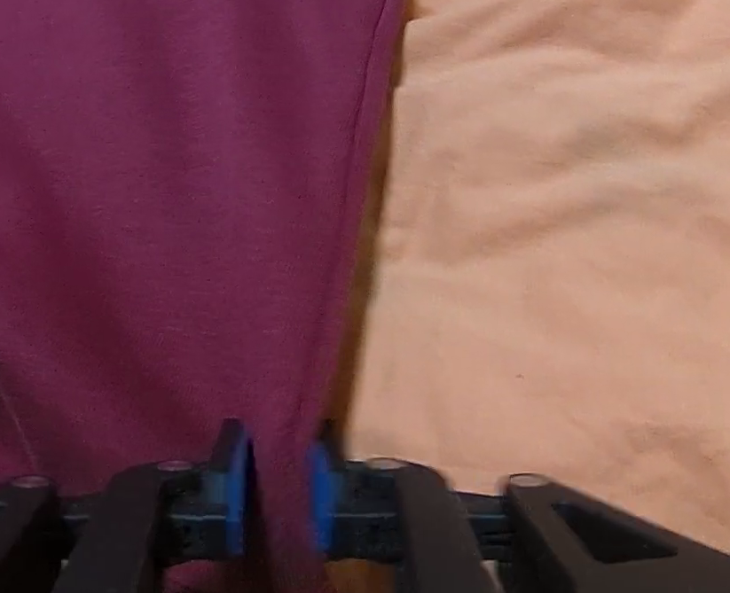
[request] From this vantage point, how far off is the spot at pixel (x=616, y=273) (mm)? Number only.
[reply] 172
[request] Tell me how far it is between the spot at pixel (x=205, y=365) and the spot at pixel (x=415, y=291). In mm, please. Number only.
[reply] 60
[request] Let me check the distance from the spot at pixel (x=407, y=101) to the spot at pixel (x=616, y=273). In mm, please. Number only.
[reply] 87
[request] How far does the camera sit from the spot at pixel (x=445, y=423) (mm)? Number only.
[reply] 165
